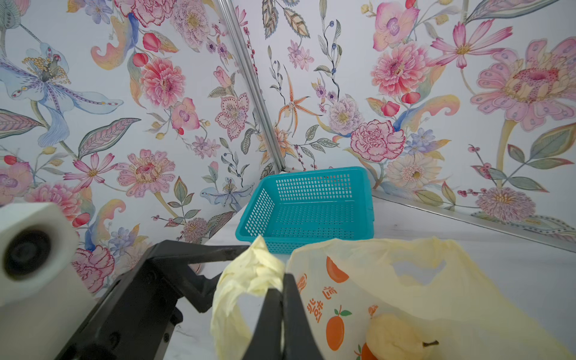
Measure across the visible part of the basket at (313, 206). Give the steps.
Actual size ≈ 36.3 cm
Edges: (241, 218), (372, 205)
Size in pixels = √((372 − 241)² + (218 − 205)²) = 132 px
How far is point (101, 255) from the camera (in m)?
0.578
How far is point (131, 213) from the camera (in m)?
0.612
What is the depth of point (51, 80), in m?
0.453
